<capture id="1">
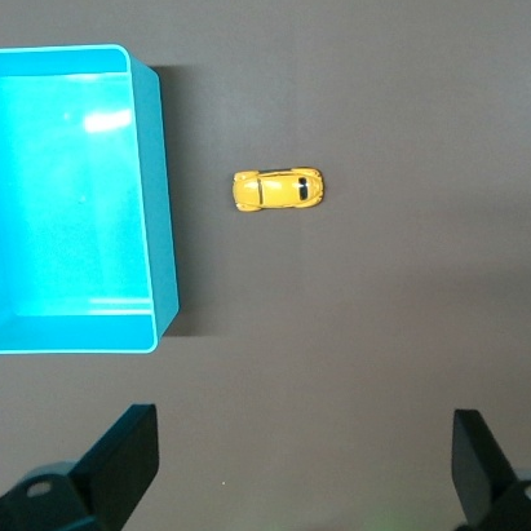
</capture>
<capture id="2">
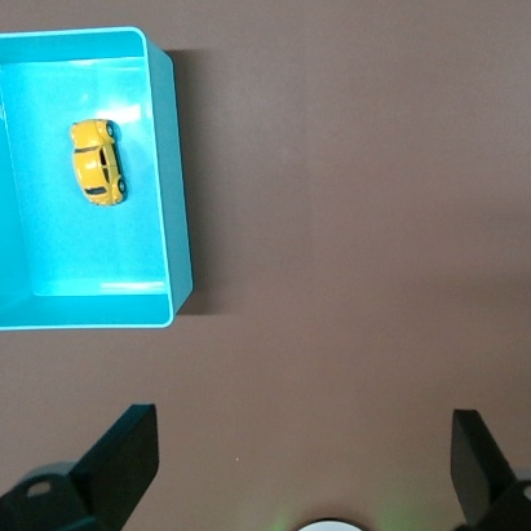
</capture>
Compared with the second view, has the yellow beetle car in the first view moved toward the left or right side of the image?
Right.

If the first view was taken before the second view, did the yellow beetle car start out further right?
Yes.

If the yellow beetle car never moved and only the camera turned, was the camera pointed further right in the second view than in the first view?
Yes.

